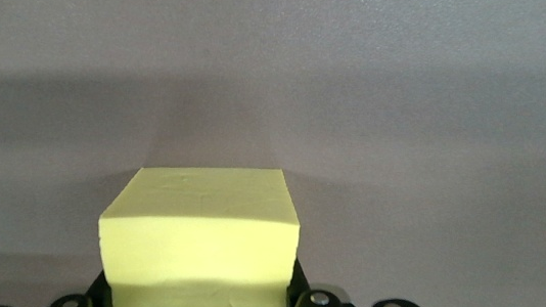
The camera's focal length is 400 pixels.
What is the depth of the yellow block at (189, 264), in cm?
12.3
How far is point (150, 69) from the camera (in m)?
0.168
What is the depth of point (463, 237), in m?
0.181
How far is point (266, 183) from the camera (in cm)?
15.7
